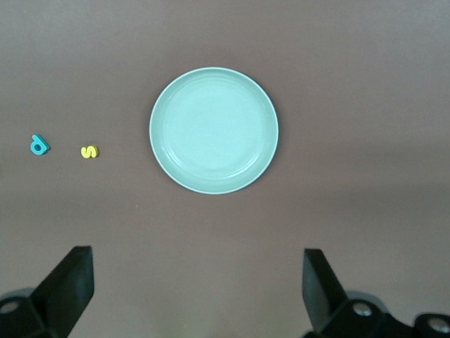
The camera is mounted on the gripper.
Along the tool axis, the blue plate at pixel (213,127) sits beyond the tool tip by 0.41 m.
